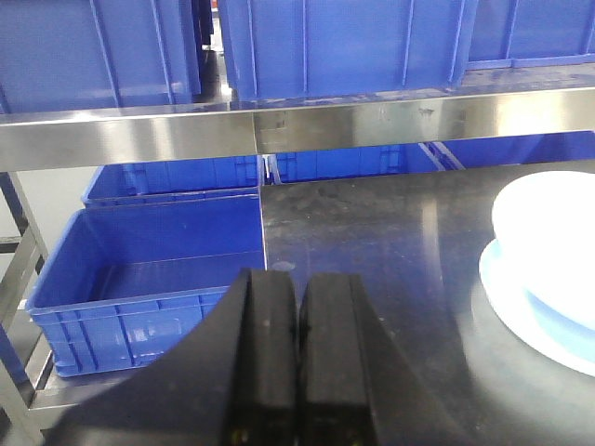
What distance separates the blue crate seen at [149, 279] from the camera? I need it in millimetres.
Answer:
~1099 millimetres
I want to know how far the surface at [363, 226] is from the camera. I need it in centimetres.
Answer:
~50.7 centimetres
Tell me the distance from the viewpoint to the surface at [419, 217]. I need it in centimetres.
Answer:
~51.7 centimetres
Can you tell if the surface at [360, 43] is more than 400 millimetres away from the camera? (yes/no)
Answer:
yes
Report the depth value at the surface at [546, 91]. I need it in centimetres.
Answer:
~56.2 centimetres
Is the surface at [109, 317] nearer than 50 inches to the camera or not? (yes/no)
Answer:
yes
